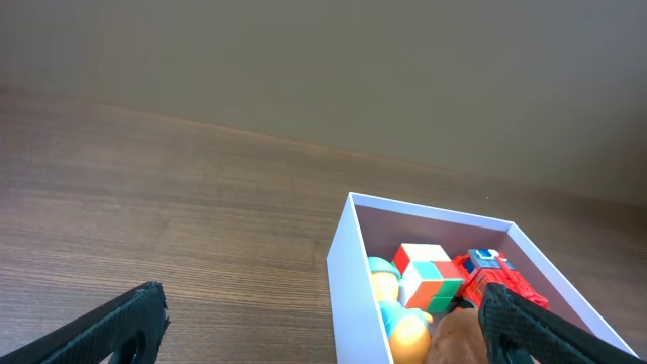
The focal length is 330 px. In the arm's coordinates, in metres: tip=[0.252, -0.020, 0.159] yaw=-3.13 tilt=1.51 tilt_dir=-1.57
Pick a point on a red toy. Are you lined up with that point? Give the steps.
Red toy: pixel (483, 266)
Where the gripper would land if it went straight down: below the image
Error right in the image ≈ 0.185 m
Error up in the image ≈ 0.167 m
Image right, in the arm's axes = (cos(yaw), sin(yaw)) = (cos(-3.13), sin(-3.13)) = (-1.000, -0.012)
Image up, in the arm's axes = (-sin(yaw), cos(yaw)) = (0.012, -1.000)
Move = error right * image right + error up * image up = 0.185 * (-1.000, -0.012) + 0.167 * (0.012, -1.000) = (-0.183, -0.169) m
Target = tip + move = (0.252, -0.020) + (-0.183, -0.169) = (0.069, -0.189) m
Length of the move = sqrt((-0.183)^2 + (-0.169)^2) = 0.249 m
Lined up (within 0.02 m)? 0.249 >= 0.02, so no
